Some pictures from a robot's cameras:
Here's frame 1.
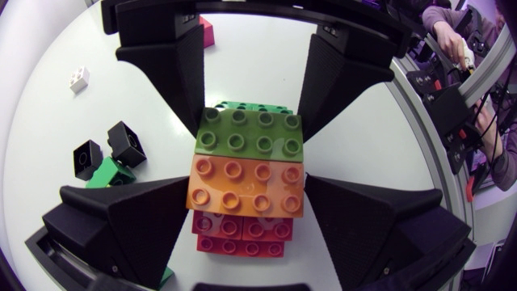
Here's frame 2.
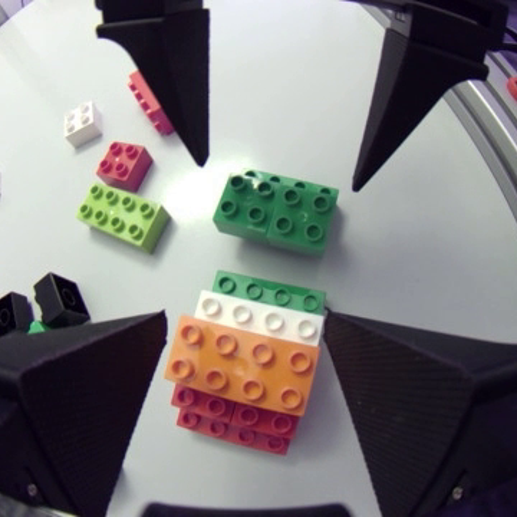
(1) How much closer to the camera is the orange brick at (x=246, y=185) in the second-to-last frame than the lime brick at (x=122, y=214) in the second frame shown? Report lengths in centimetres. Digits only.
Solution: 11.7
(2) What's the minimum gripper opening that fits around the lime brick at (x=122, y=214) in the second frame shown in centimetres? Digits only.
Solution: 3.2
